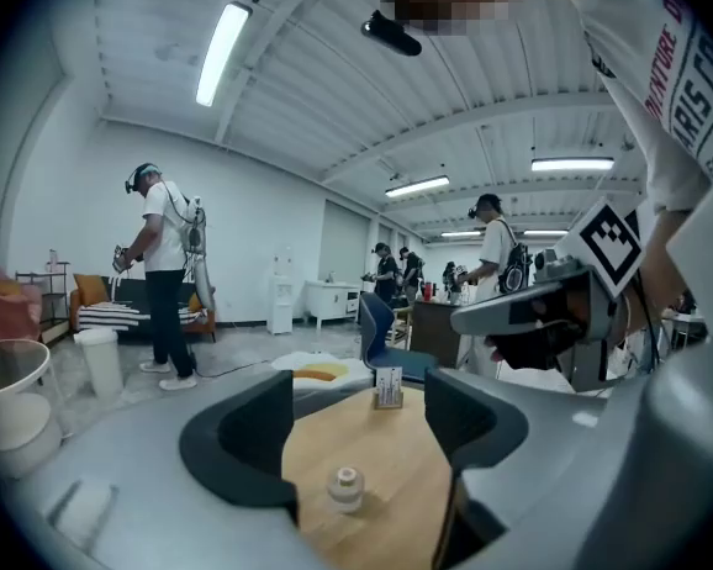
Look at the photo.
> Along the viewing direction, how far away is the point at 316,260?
12.3 feet
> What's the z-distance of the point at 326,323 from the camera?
12.2 feet
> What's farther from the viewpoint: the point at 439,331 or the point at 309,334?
The point at 309,334
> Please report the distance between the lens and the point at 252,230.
9.1 feet
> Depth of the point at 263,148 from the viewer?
8.2 feet
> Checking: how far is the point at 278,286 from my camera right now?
8.7 feet
